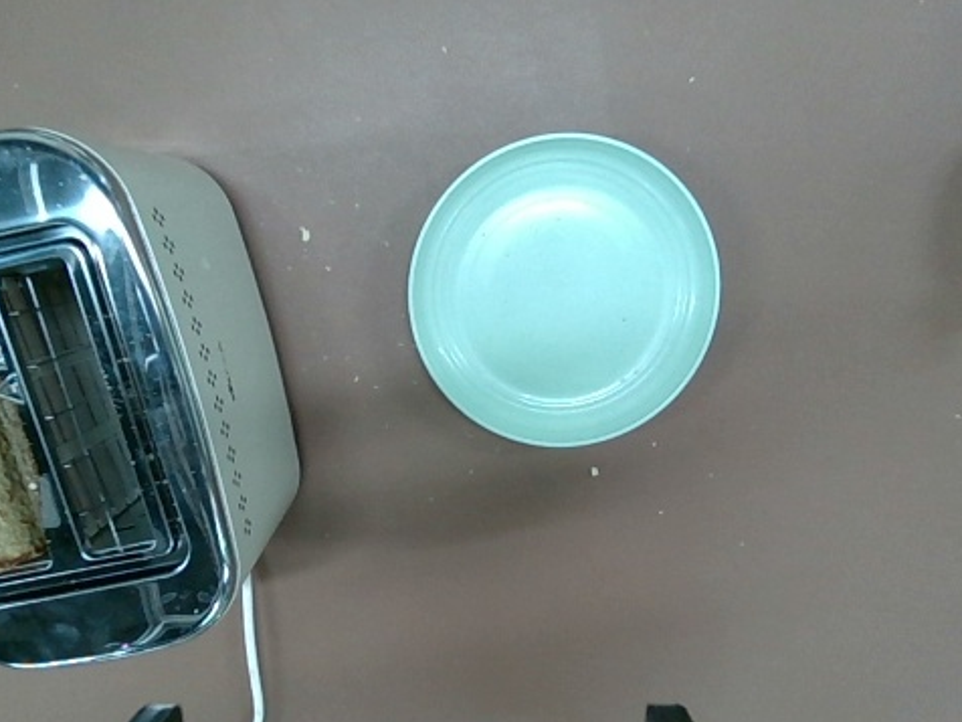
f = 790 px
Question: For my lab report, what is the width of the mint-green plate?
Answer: 20.0 cm

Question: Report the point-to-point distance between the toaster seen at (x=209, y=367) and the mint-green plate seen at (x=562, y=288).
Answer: 24.0 cm

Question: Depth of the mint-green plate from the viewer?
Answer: 51.8 cm

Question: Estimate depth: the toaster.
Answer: 38.3 cm

